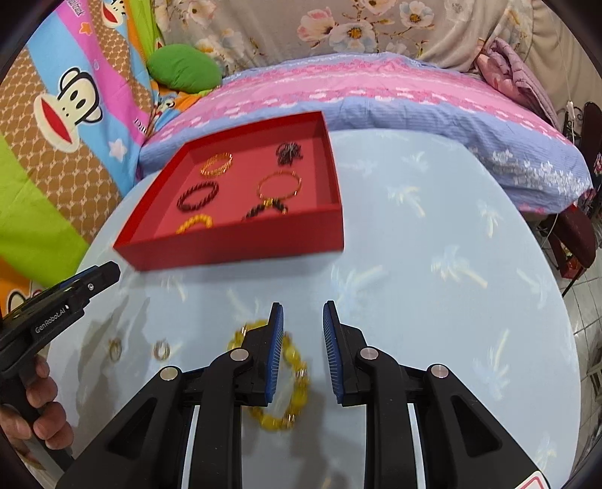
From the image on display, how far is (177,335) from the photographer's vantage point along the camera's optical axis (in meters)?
0.173

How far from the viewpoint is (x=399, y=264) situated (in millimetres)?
178

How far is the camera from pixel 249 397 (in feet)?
0.211

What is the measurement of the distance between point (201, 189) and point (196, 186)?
1.0 cm

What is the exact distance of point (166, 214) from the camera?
0.941ft

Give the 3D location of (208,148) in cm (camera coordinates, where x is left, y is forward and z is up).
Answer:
(15.9, 34.6, 17.9)

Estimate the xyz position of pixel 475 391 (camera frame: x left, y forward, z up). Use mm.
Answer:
(-117, 104, -94)

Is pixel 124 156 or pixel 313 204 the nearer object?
pixel 313 204

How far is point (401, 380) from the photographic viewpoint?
0.062 m

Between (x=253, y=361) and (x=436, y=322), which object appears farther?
(x=436, y=322)

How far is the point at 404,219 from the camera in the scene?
20.6 cm

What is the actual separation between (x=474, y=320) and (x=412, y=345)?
5.5 cm

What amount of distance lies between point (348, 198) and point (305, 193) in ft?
0.162

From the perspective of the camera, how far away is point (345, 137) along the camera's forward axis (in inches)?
12.99

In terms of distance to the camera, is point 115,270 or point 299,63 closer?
point 115,270

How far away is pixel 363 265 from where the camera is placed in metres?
0.185

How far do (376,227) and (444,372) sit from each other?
15.9 cm

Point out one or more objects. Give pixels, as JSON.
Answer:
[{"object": "yellow bead bracelet", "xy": [301, 380]}]
